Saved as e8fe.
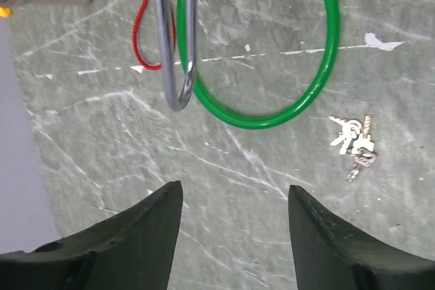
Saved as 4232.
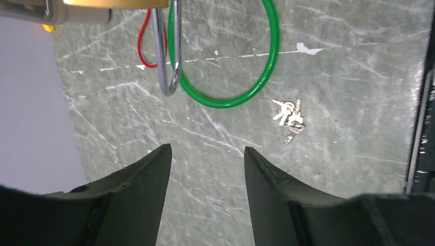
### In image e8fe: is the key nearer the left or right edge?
right

